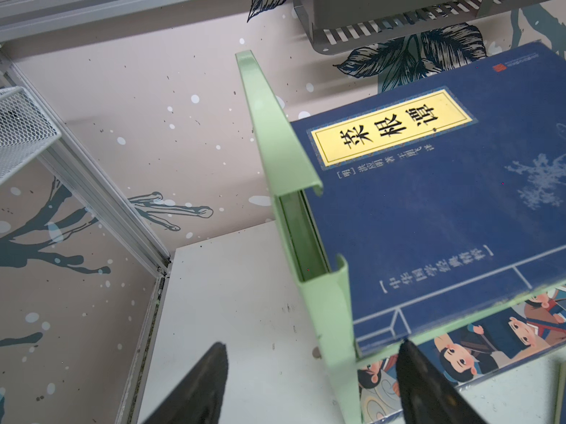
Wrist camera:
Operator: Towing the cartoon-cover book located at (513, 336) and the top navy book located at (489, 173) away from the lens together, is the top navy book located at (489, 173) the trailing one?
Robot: yes
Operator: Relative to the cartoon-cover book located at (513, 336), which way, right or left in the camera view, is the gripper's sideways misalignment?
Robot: left
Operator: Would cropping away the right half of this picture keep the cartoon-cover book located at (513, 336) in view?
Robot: no
